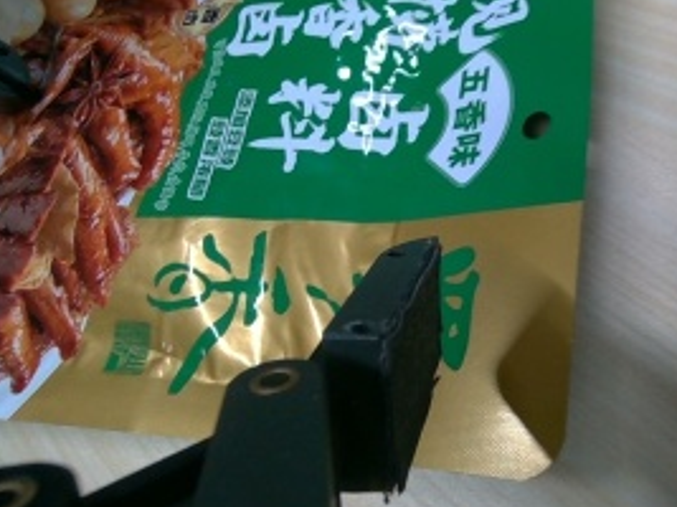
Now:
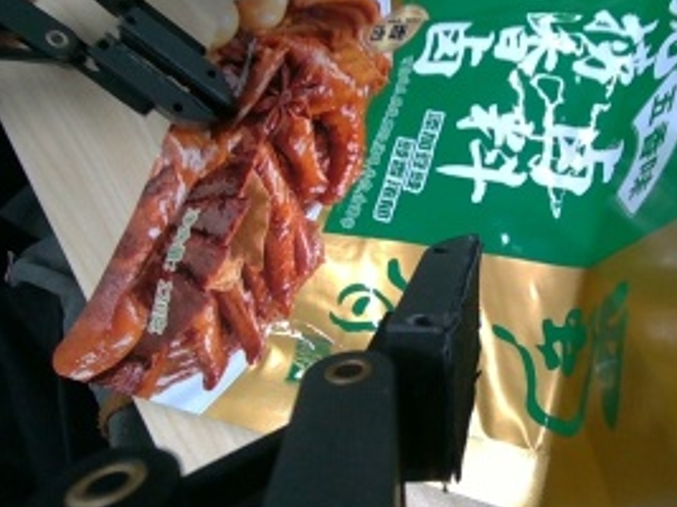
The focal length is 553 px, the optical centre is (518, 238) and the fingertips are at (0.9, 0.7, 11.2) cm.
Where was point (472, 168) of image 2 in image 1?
[283, 139]
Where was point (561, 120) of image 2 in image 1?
[366, 86]
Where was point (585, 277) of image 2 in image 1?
[394, 230]
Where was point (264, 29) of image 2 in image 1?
[73, 20]
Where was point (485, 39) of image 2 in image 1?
[295, 17]
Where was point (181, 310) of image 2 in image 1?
out of view
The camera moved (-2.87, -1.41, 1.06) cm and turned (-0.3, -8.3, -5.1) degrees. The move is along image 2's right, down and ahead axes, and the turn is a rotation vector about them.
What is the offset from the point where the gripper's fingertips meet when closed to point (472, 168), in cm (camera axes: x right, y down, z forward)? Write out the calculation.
In image 1: (283, 139)
Lens distortion: small
Without the rotation = (283, 139) rotated by (0.3, 8.3, 5.1) degrees = (382, 125)
Parallax in x = 382 − 472 = -90 px
Pixels from centre = 382 − 518 = -136 px
Depth = (focal length × move right − pixels from centre × move ahead) ÷ parallax = (553 × (-2.87) − (-136) × 1.06) ÷ (-90) = (-1587.11 − (-144.16)) ÷ (-90) = -1442.95 ÷ (-90) = 16.0 cm
Right of the camera = (x − centre x) × depth ÷ focal length = (472 − 518) × 16.0 ÷ 553 = -1.3 cm
Down from the camera = (y − centre y) × depth ÷ focal length = (168 − 238) × 16.0 ÷ 553 = -2.0 cm
Offset = (right, down, depth) − fingertips = (-1.3, -2.0, 16.0) − (0.9, 0.7, 11.2) = (-2.2, -2.7, 4.8) cm
Would closing now pinch that exact spot? no
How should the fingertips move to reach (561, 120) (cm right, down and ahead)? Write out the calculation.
In image 1: (366, 86)
Lens distortion: small
Without the rotation = (366, 86) rotated by (0.3, 8.3, 5.1) degrees = (463, 78)
Parallax in x = 463 − 561 = -98 px
Pixels from centre = 463 − 518 = -55 px
Depth = (focal length × move right − pixels from centre × move ahead) ÷ parallax = (553 × (-2.87) − (-55) × 1.06) ÷ (-98) = (-1587.11 − (-58.3)) ÷ (-98) = -1528.81 ÷ (-98) = 15.6 cm
Right of the camera = (x − centre x) × depth ÷ focal length = (561 − 518) × 15.6 ÷ 553 = 1.2 cm
Down from the camera = (y − centre y) × depth ÷ focal length = (120 − 238) × 15.6 ÷ 553 = -3.3 cm
Offset = (right, down, depth) − fingertips = (1.2, -3.3, 15.6) − (0.9, 0.7, 11.2) = (0.3, -4.0, 4.4) cm
Would closing now pinch that exact spot? no
